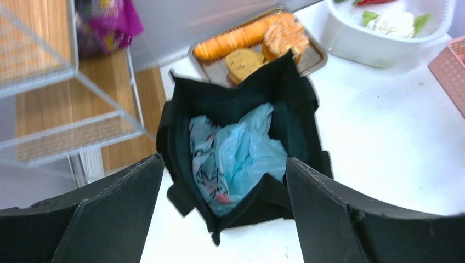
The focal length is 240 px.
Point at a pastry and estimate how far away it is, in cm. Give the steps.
Position in the image: (244, 36)
Opposite edges: (240, 27), (248, 46)
Apparent size = sqrt((248 - 240)**2 + (46 - 27)**2) = 21 px
Real size ~ 5.8 cm
Depth = focal length * real size / apparent size = 240 * 5.8 / 21 = 66.3 cm
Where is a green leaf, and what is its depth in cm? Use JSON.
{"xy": [370, 16], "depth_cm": 67.2}
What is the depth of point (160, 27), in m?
0.621
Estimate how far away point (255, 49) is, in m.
0.708
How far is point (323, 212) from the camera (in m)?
0.088
